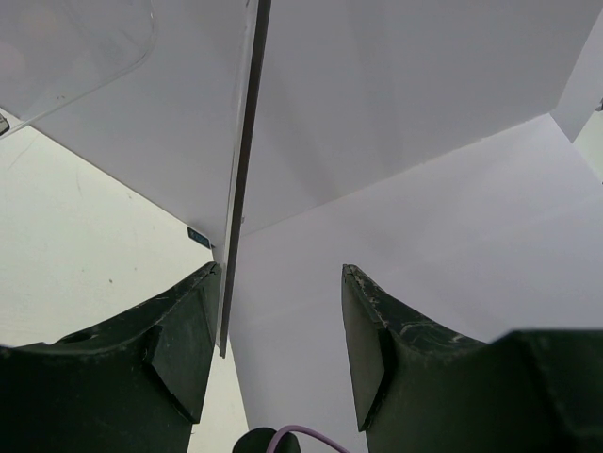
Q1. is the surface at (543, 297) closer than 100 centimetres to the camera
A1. Yes

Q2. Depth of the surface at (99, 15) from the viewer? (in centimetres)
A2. 44.9 centimetres

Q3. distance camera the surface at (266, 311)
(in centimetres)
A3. 96.9 centimetres

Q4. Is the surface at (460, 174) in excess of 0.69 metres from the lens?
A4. Yes

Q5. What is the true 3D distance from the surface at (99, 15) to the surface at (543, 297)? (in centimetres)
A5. 92.3 centimetres

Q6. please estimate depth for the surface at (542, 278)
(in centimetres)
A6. 78.4 centimetres

